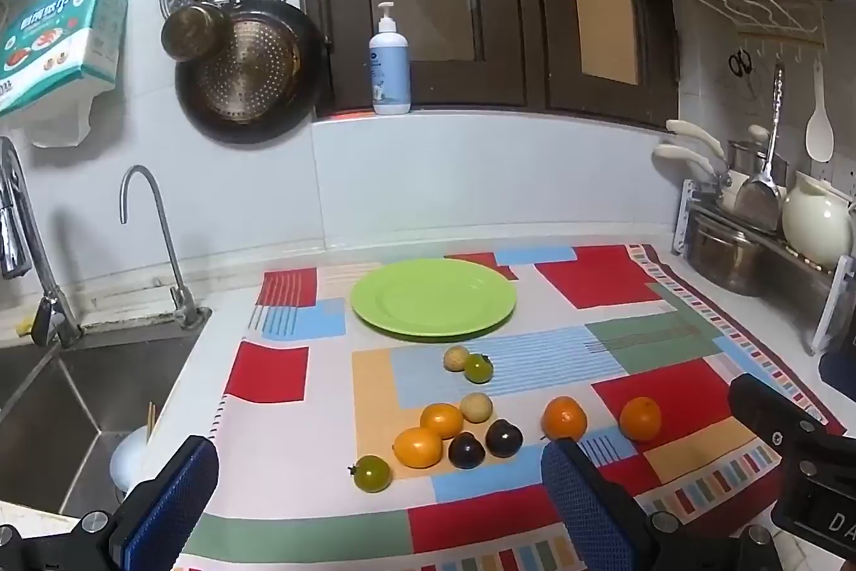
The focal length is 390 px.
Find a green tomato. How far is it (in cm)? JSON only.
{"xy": [371, 474], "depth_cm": 27.1}
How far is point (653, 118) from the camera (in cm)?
58.1
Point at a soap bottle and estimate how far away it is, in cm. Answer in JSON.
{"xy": [389, 48], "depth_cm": 46.7}
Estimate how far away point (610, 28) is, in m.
0.494
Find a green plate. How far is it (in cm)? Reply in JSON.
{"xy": [432, 296], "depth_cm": 53.0}
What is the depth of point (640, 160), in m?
0.568
